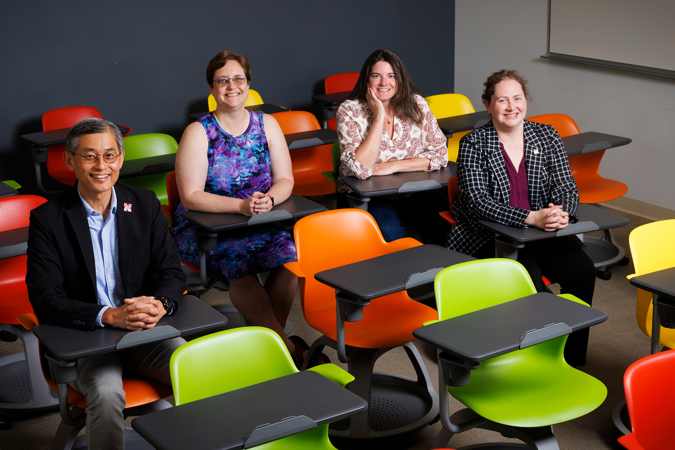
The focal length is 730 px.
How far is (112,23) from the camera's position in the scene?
568 cm

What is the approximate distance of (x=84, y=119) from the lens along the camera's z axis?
2.58 metres

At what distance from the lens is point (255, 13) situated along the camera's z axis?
623 cm

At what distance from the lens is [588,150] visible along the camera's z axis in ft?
14.1

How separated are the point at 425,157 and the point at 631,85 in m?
2.42

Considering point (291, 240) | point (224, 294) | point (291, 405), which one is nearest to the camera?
point (291, 405)

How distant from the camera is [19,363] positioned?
11.6ft

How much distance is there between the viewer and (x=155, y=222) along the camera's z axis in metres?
2.61

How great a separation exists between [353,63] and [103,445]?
5.18 m

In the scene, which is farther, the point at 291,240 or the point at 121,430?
the point at 291,240

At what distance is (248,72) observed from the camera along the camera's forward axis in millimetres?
3526

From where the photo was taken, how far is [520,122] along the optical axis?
3.45 metres

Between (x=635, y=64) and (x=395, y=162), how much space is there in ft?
8.47

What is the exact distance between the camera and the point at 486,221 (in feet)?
10.7

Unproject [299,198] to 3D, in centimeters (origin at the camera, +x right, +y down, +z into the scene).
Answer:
(-18, -13, 350)

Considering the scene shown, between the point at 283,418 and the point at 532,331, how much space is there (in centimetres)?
83

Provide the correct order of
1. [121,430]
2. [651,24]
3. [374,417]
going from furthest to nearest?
[651,24]
[374,417]
[121,430]

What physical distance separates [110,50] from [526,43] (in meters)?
3.51

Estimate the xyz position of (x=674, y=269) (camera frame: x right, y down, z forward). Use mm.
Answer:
(1244, 165, 2730)

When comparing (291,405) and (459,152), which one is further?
(459,152)

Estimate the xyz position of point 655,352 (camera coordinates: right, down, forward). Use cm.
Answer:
(116, 47, 270)

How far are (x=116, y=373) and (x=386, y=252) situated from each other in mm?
1332

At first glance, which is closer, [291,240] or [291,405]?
[291,405]
